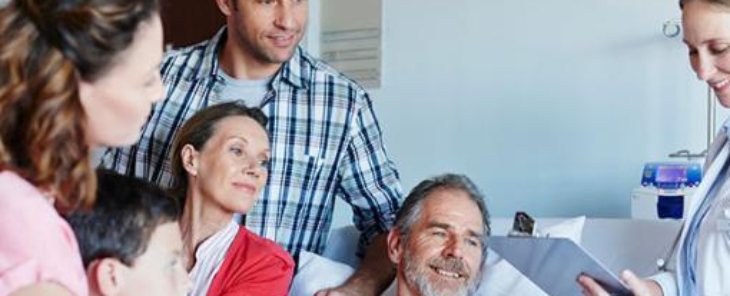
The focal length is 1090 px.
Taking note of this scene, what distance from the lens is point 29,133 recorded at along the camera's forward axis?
3.53 ft

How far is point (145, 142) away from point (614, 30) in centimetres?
165

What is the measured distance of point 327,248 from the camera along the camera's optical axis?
2.85 meters

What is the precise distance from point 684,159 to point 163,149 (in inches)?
62.6

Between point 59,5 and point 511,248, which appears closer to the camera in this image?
point 59,5

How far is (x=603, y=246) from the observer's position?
2768 millimetres

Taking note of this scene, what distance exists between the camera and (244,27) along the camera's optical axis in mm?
2548

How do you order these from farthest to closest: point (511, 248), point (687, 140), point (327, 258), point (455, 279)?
point (687, 140) → point (327, 258) → point (455, 279) → point (511, 248)

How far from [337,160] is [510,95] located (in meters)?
1.24

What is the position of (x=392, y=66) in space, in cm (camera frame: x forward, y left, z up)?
(397, -10, 30)

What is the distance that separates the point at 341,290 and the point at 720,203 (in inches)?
34.1

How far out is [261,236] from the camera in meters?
2.52

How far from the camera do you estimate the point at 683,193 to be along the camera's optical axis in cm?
308

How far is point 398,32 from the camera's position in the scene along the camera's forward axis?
13.0 ft

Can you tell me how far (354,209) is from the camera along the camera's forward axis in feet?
8.88

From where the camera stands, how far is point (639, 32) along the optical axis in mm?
3459

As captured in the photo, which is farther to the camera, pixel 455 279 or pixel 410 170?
pixel 410 170

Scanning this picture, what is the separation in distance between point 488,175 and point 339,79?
1182 mm

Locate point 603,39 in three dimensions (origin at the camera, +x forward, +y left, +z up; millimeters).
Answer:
(3532, -774, 353)

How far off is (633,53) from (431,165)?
2.71 ft

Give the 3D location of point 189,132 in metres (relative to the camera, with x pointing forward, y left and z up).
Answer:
(2.35, 0.38, 0.03)

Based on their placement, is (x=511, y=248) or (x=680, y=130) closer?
(x=511, y=248)

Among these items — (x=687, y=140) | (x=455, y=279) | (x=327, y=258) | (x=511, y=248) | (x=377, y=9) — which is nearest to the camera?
(x=511, y=248)
